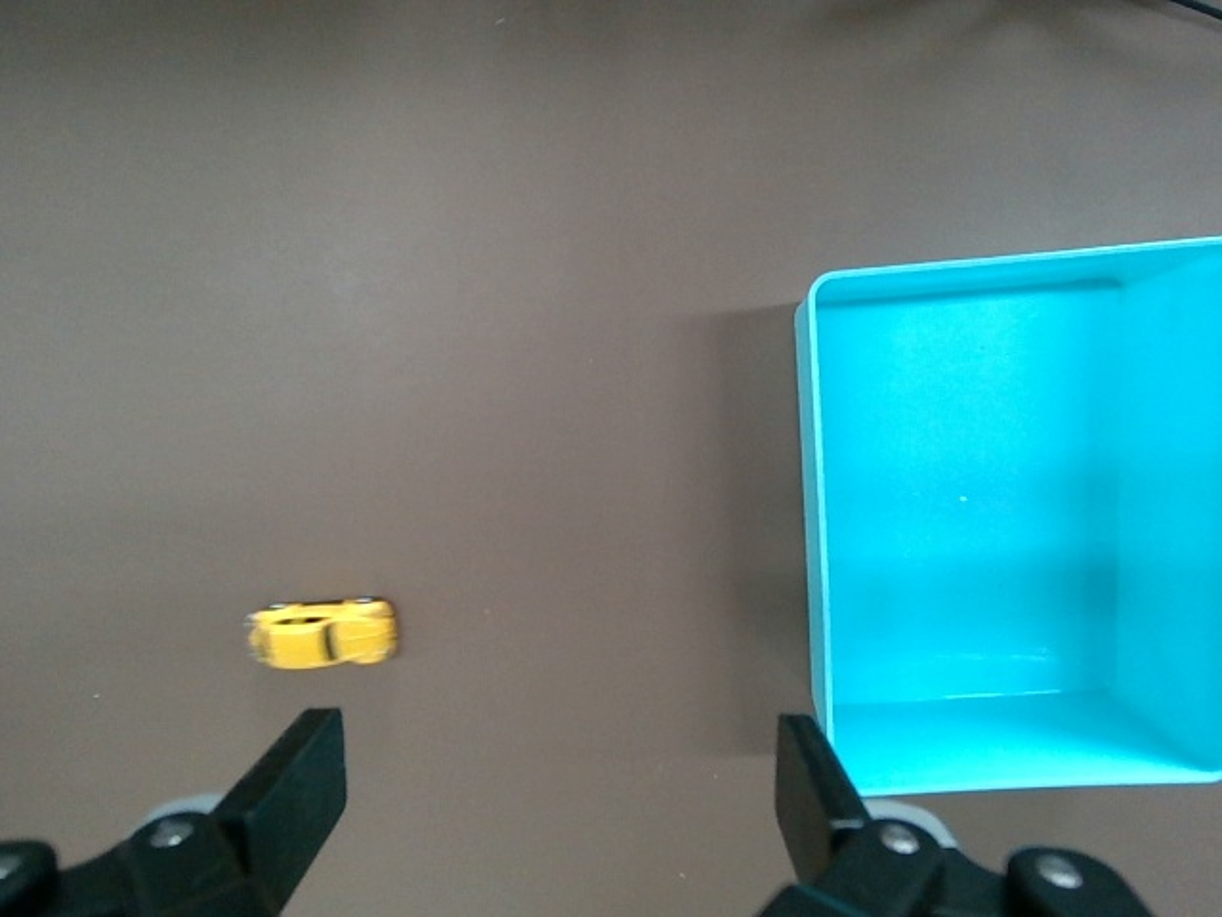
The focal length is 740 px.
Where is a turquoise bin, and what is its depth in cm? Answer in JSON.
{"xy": [1012, 415], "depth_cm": 51.4}
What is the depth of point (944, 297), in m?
0.505
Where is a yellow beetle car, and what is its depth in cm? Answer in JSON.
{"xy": [291, 635], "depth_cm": 53.8}
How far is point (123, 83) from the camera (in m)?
0.523
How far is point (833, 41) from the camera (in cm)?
48.8
